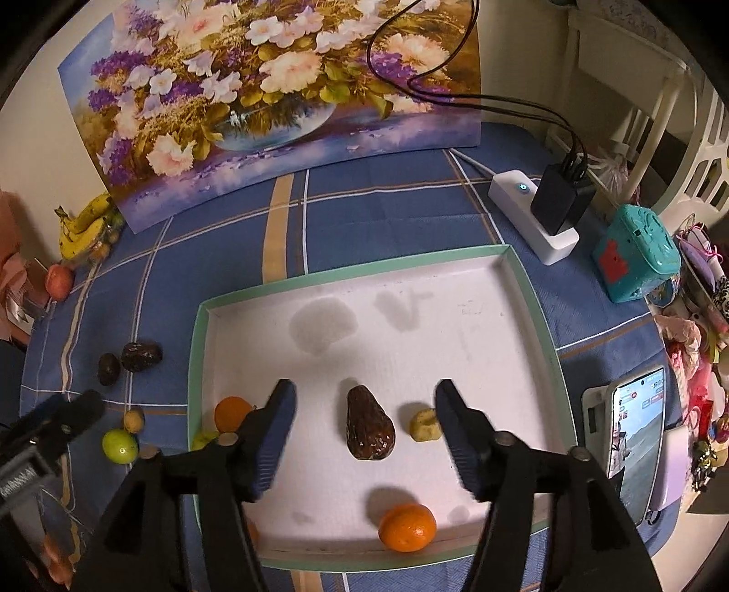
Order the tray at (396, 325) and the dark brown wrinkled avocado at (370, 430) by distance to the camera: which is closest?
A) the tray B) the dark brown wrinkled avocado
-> B) the dark brown wrinkled avocado
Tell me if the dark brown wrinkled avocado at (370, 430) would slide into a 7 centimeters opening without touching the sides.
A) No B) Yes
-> B) Yes
